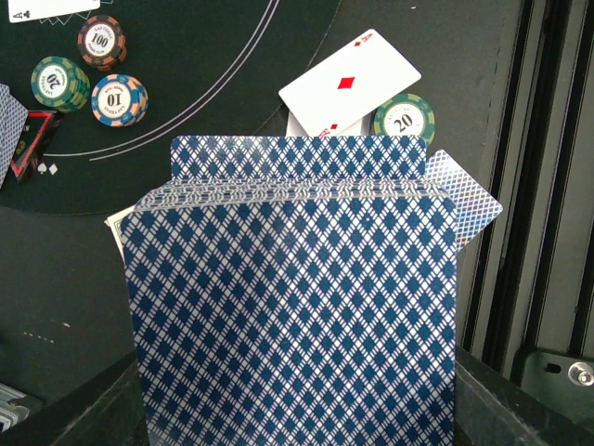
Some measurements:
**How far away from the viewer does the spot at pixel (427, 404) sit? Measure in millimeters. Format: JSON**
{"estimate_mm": 72}

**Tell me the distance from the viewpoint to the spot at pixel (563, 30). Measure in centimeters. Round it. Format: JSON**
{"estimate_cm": 25}

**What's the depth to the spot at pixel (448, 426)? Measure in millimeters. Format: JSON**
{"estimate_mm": 73}

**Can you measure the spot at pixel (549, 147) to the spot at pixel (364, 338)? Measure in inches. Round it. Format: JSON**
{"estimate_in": 10}

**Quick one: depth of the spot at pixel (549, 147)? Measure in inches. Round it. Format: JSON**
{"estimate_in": 10}

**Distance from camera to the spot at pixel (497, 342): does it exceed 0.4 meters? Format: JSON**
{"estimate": false}

